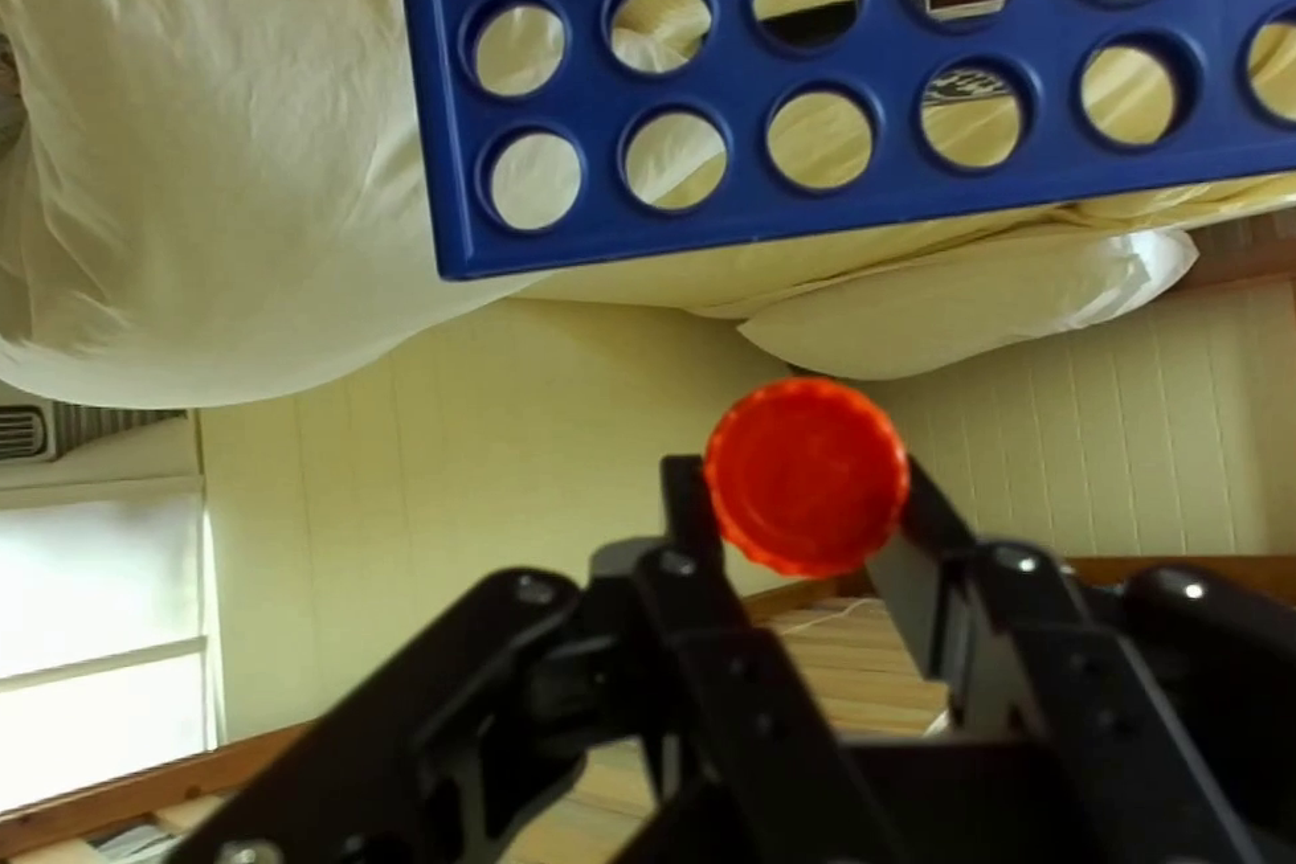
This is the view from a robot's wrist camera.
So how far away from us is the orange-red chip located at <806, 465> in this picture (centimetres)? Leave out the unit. 15.0
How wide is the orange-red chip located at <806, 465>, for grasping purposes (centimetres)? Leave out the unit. 3.1
